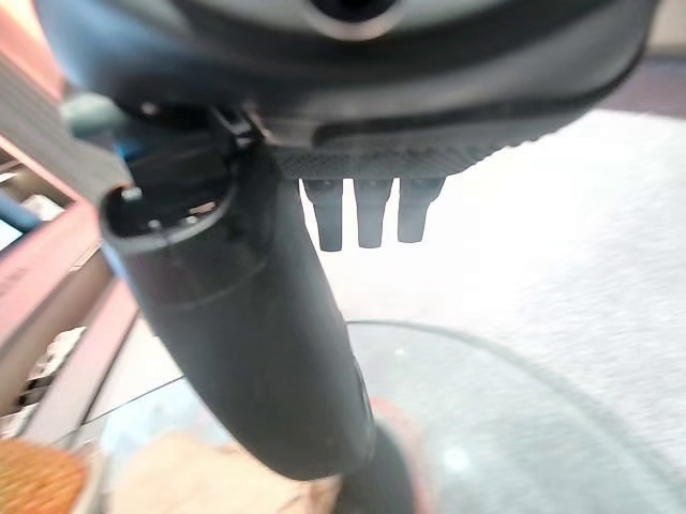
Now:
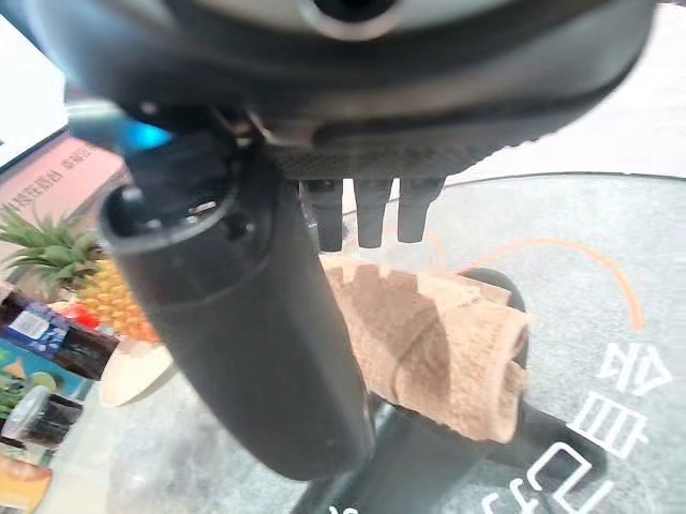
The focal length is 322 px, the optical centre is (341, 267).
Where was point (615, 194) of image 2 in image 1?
[401, 349]
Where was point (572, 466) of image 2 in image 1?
out of view
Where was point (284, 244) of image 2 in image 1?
on the gripper
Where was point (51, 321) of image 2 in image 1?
out of view
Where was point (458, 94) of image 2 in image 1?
on the gripper
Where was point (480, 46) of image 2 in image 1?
on the gripper
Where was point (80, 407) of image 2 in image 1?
out of view
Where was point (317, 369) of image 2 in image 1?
on the gripper
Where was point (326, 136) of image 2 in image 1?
on the gripper
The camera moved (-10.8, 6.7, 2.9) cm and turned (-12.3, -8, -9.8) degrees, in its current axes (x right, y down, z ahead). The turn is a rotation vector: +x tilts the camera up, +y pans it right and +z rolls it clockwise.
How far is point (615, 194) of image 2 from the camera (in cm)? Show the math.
Same point in image 1: (401, 349)
Lens distortion: small
Without the rotation = (401, 349) rotated by (12.3, 8, 9.8) degrees = (437, 293)
Disparity in x = 437 - 615 = -178 px
Pixels from centre = 437 - 341 = 96 px
Depth = (focal length * move right - pixels from centre * move ahead) / disparity = (322 * (-10.8) - 96 * 2.9) / (-178) = (-3477.6 - 278.4) / (-178) = -3756 / (-178) = 21.1 cm
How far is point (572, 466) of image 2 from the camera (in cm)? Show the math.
Same point in image 1: out of view, so can't triangulate
Estimated depth ~ 13.5 cm
